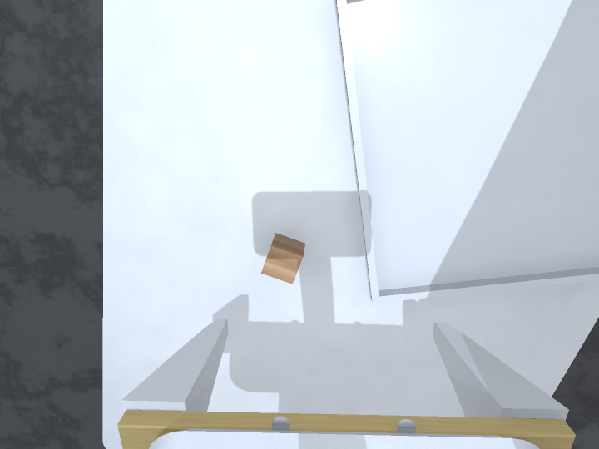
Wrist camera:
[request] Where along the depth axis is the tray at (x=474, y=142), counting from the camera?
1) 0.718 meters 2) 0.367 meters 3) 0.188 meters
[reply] 3
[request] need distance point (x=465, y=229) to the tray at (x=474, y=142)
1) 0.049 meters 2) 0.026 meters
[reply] 1
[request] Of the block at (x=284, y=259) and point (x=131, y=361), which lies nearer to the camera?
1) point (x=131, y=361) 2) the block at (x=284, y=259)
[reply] 2
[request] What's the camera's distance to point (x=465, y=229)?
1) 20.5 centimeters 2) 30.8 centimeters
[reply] 1
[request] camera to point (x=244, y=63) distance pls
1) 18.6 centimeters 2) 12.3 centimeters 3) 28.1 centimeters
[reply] 1
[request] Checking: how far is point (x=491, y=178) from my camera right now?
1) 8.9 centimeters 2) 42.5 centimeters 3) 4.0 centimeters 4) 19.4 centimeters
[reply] 4
